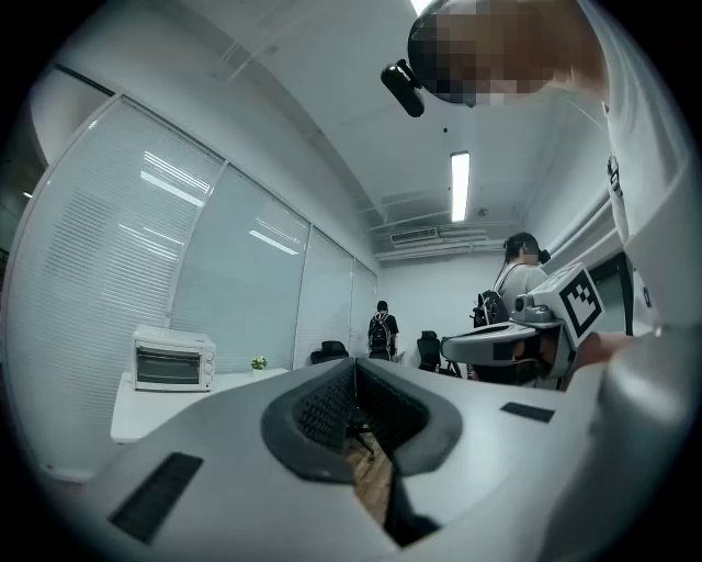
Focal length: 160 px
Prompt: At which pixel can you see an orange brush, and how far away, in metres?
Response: The camera can't see the orange brush from here.

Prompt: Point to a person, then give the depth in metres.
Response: column 384, row 327, 2.1 m

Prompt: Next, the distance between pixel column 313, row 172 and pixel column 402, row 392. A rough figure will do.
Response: I get 2.4 m.

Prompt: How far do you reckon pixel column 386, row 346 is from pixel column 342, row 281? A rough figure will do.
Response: 1.1 m or so.

